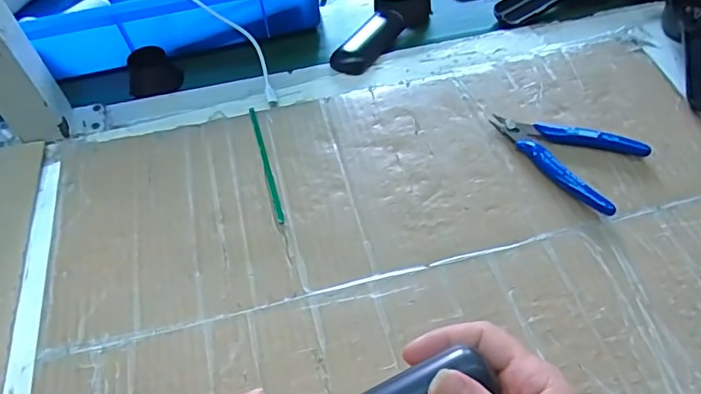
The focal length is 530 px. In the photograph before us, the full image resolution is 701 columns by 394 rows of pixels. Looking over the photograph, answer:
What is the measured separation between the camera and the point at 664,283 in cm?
37.2

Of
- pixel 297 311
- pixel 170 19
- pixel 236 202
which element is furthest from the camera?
pixel 170 19

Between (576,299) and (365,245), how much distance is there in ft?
0.50

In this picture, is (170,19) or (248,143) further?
(170,19)

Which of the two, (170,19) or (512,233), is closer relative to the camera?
(512,233)

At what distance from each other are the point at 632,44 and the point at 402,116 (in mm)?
246

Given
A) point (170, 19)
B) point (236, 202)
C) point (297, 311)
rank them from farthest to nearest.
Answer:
point (170, 19) > point (236, 202) > point (297, 311)

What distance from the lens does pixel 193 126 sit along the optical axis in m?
0.48

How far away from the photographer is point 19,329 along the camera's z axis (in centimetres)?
37.4

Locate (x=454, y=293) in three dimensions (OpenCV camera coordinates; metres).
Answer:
(0.073, 0.068, 0.376)

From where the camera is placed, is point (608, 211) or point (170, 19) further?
point (170, 19)

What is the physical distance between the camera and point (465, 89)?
0.49 m

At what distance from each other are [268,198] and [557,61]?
30.8 centimetres

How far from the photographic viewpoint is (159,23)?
516mm

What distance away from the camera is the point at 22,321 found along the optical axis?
0.38 m

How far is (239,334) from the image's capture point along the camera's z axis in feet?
1.20

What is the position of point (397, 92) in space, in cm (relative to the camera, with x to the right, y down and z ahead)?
(4.4, -9.8, 49.7)

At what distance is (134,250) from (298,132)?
0.17m

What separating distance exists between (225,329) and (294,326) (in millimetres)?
48

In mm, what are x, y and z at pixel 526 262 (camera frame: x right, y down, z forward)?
(128, 48, 386)

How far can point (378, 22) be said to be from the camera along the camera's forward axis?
559 millimetres

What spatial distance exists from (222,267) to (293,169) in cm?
10.3

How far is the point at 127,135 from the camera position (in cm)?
47.9
